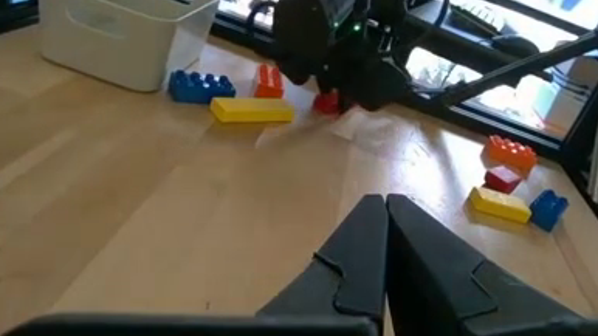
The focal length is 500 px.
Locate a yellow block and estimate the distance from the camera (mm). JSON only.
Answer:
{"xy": [251, 110], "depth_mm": 533}

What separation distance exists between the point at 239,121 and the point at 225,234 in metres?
0.187

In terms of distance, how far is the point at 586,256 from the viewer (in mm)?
518

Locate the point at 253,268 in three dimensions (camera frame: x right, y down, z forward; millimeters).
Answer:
(-30, 68, 348)

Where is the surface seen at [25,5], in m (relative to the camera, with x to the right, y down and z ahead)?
(-0.309, -0.185, 0.575)

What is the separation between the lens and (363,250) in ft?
0.254

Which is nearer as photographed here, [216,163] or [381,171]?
[216,163]

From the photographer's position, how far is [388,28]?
692 millimetres

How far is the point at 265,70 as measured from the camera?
626mm

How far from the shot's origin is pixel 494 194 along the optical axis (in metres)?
0.542

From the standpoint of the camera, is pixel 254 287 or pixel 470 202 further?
pixel 470 202

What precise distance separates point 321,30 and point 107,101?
0.697ft

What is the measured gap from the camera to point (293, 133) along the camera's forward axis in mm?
548

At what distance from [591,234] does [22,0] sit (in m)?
0.730

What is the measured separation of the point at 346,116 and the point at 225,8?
0.333 metres

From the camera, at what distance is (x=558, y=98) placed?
312.0 cm

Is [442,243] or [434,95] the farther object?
[434,95]

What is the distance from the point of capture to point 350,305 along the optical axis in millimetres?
62
